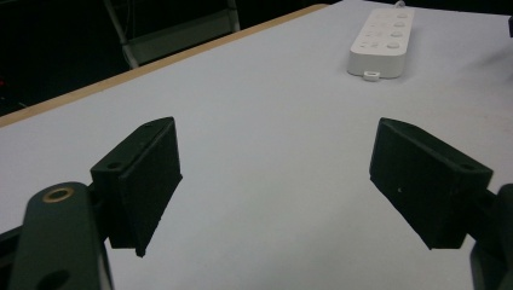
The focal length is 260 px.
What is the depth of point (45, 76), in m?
1.62
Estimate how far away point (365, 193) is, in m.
0.21
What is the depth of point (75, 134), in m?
0.34
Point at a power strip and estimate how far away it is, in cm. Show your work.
Position in the image: (382, 41)
Edge pixels: (357, 37), (407, 46)
Apparent span = sqrt((407 - 357)**2 + (46 - 37)**2) = 51 px
Actual span ~ 7.0 cm
Depth = focal length * actual span / apparent span = 260 * 7.0 / 51 = 35.7 cm
